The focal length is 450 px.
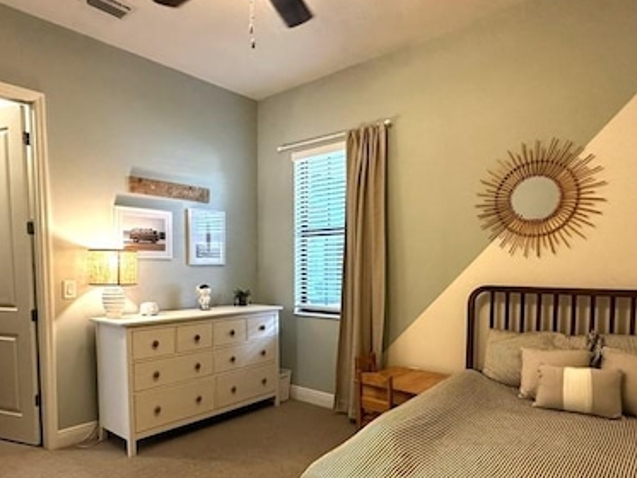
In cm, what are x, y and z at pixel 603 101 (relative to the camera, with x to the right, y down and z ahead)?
(163, -76, 281)

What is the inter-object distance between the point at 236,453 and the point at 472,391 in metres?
1.60

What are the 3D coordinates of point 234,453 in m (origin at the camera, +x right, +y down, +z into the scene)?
(-0.58, 1.47, 2.85)

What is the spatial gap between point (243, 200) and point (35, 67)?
1.94 meters

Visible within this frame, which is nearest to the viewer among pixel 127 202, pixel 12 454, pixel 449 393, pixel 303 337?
pixel 449 393

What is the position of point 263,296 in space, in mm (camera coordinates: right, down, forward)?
(-564, 596, 4396)

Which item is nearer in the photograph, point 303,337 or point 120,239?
point 120,239

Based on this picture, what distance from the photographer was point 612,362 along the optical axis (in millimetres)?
2237

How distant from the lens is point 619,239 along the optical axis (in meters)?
2.71

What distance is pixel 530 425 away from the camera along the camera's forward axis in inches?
77.1

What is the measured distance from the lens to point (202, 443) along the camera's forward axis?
9.91 ft

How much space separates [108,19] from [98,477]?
116 inches

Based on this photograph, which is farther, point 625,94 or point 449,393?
point 625,94

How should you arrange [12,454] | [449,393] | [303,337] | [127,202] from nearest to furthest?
[449,393] → [12,454] → [127,202] → [303,337]

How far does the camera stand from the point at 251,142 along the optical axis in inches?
176

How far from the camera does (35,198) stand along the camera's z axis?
294 centimetres

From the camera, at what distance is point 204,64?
372cm

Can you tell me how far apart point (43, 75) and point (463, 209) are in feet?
9.85

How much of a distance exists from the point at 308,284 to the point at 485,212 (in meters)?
1.67

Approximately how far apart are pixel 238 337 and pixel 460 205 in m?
1.98

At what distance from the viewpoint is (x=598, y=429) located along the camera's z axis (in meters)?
1.93

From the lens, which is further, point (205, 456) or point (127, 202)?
point (127, 202)

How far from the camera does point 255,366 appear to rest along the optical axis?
3709 mm
